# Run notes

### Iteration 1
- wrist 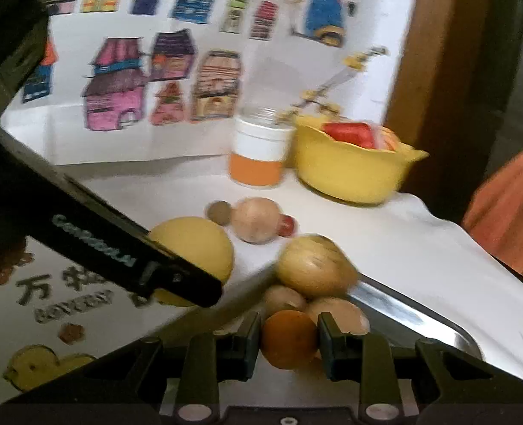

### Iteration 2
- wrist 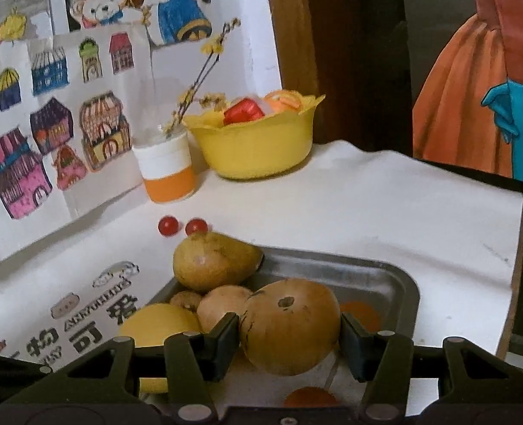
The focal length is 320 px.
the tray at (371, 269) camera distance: 24 centimeters
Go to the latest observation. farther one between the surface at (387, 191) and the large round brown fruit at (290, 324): the surface at (387, 191)
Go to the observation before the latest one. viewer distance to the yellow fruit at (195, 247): 18 centimeters
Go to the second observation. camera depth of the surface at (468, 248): 26 centimeters
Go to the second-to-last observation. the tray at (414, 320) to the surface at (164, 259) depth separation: 12 centimeters
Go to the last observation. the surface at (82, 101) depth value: 38 centimeters
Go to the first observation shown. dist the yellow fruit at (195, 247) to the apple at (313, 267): 10 centimeters
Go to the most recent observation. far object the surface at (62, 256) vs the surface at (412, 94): the surface at (412, 94)
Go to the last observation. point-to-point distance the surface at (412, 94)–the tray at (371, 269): 54 centimeters
